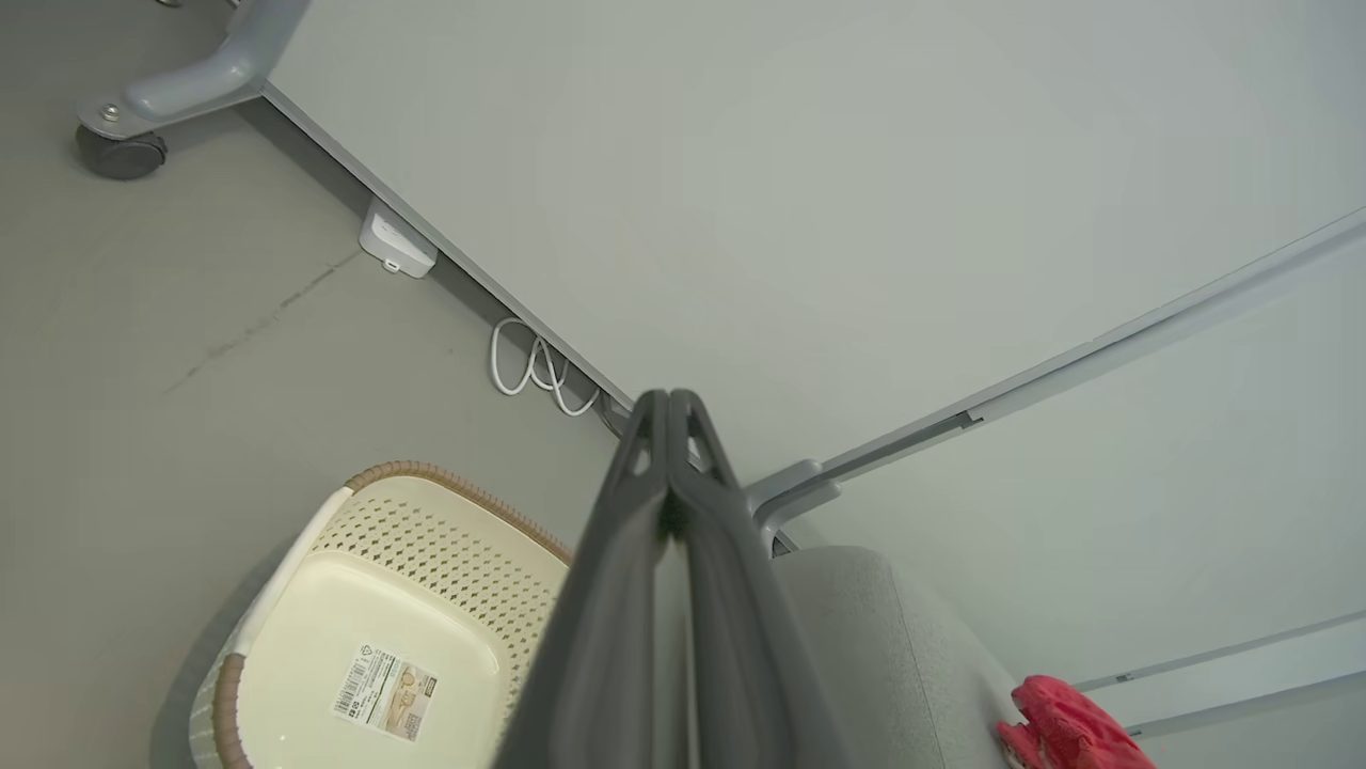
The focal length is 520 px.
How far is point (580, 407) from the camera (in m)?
0.865
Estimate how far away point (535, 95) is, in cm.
57.2
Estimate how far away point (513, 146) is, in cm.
60.9
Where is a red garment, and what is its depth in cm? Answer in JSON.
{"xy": [1069, 738], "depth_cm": 48.3}
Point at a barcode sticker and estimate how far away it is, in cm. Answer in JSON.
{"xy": [386, 692], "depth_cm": 43.7}
